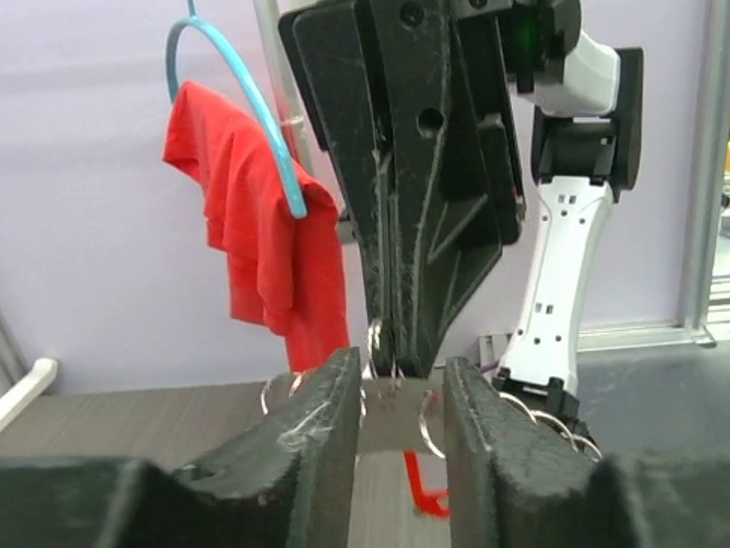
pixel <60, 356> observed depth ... 943 mm.
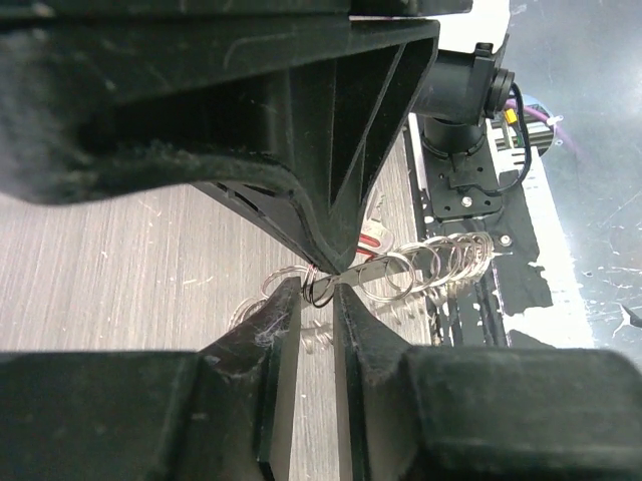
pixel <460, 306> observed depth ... 381 mm.
